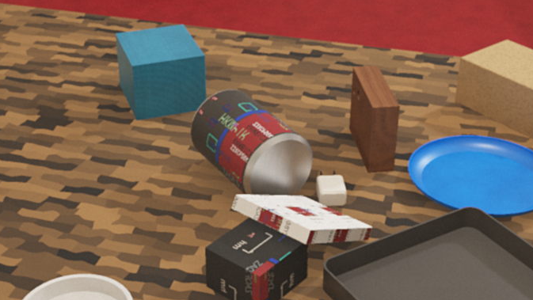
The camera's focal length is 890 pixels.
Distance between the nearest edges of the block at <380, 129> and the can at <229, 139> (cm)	6.7 cm
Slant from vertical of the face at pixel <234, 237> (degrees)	90°
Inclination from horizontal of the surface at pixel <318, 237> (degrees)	90°
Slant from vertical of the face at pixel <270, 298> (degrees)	0°
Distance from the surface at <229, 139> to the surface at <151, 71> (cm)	17.3 cm
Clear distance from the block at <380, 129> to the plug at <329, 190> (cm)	3.7 cm
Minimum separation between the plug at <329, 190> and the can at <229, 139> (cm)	1.0 cm
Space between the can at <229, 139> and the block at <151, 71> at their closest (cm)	9.3 cm
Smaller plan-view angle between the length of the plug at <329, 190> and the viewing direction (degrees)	4°
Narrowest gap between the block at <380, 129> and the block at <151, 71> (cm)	16.0 cm
